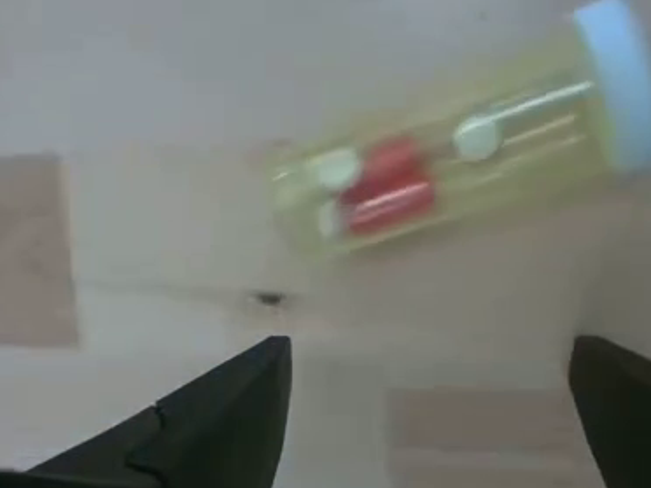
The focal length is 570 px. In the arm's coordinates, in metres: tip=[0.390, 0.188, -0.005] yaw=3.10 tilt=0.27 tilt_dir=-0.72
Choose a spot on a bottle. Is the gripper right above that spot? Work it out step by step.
Bottle: pixel (457, 135)
Where the gripper would land: (438, 339)
Gap right in the picture ≈ 0.003 m
Gap up in the picture ≈ 0.041 m
Picture right, in the arm's axes = (cos(yaw), sin(yaw)) = (cos(3.10), sin(3.10)) = (-0.999, 0.042)
Picture up, in the arm's axes = (-sin(yaw), cos(yaw)) = (-0.042, -0.999)
Move = gap right × picture right + gap up × picture up = 0.003 × (-0.999, 0.042) + 0.041 × (-0.042, -0.999) = (-0.005, -0.041) m
Goal = tip + move = (0.390, 0.188) + (-0.005, -0.041) = (0.385, 0.147) m
Length of the move = √((-0.005)² + (-0.041)²) = 0.041 m
Lined up (within 0.02 m)? 0.041 ≥ 0.02, so no
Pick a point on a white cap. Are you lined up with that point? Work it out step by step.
White cap: pixel (622, 60)
Where the gripper would land: (438, 339)
Gap right in the picture ≈ 0.032 m
Gap up in the picture ≈ 0.054 m
Picture right, in the arm's axes = (cos(yaw), sin(yaw)) = (cos(3.10), sin(3.10)) = (-0.999, 0.042)
Picture up, in the arm's axes = (-sin(yaw), cos(yaw)) = (-0.042, -0.999)
Move = gap right × picture right + gap up × picture up = 0.032 × (-0.999, 0.042) + 0.054 × (-0.042, -0.999) = (-0.034, -0.053) m
Goal = tip + move = (0.390, 0.188) + (-0.034, -0.053) = (0.356, 0.135) m
Length of the move = √((-0.034)² + (-0.053)²) = 0.063 m
Lined up (within 0.02 m)? 0.063 ≥ 0.02, so no
